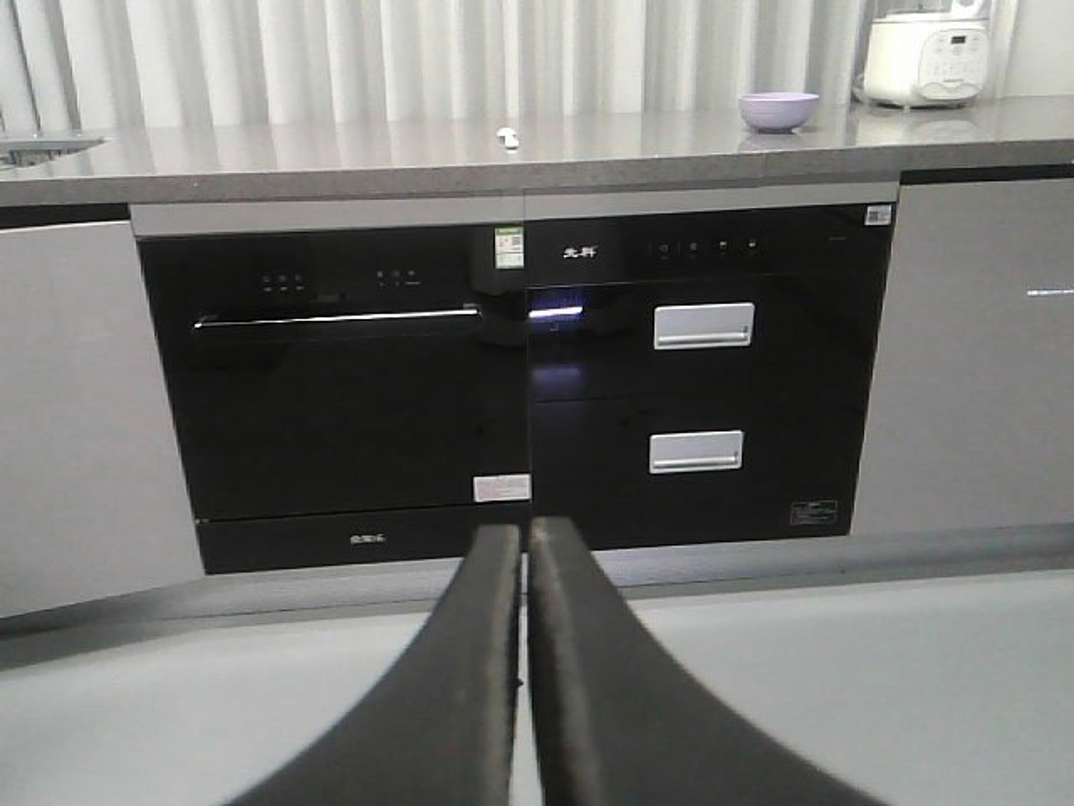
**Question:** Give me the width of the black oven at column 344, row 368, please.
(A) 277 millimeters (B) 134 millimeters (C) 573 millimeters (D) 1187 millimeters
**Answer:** (C)

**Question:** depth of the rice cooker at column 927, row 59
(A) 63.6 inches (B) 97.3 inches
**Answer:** (A)

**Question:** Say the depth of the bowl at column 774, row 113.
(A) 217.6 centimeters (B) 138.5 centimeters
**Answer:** (B)

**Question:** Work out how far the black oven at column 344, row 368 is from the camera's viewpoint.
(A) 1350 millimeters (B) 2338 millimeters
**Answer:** (A)

